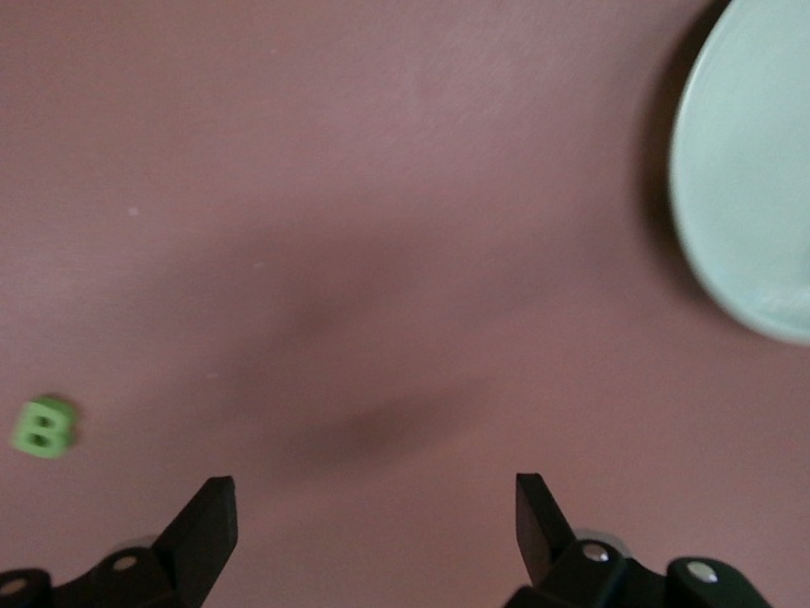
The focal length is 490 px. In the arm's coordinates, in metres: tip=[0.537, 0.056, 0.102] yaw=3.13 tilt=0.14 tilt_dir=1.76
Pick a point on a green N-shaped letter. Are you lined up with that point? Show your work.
Green N-shaped letter: pixel (43, 433)
Spot straight below the gripper: (380, 366)
Error right in the picture ≈ -0.184 m
Error up in the picture ≈ -0.032 m
Picture right, in the arm's axes = (cos(yaw), sin(yaw)) = (cos(3.13), sin(3.13)) = (-1.000, 0.012)
Picture up, in the arm's axes = (-sin(yaw), cos(yaw)) = (-0.012, -1.000)
Move = error right × picture right + error up × picture up = -0.184 × (-1.000, 0.012) + (-0.032) × (-0.012, -1.000) = (0.184, 0.030) m
New position = tip + move = (0.537, 0.056) + (0.184, 0.030) = (0.721, 0.086) m
Distance to move = √(0.184² + 0.030²) = 0.186 m
Lined up (within 0.02 m)? 0.186 ≥ 0.02, so no
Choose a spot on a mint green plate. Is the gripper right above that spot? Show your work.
Mint green plate: pixel (741, 139)
Spot straight below the gripper: (380, 366)
Error right in the picture ≈ 0.183 m
Error up in the picture ≈ 0.117 m
Picture right, in the arm's axes = (cos(yaw), sin(yaw)) = (cos(3.13), sin(3.13)) = (-1.000, 0.012)
Picture up, in the arm's axes = (-sin(yaw), cos(yaw)) = (-0.012, -1.000)
Move = error right × picture right + error up × picture up = 0.183 × (-1.000, 0.012) + 0.117 × (-0.012, -1.000) = (-0.184, -0.115) m
New position = tip + move = (0.537, 0.056) + (-0.184, -0.115) = (0.353, -0.059) m
Distance to move = √((-0.184)² + (-0.115)²) = 0.217 m
Lined up (within 0.02 m)? 0.217 ≥ 0.02, so no
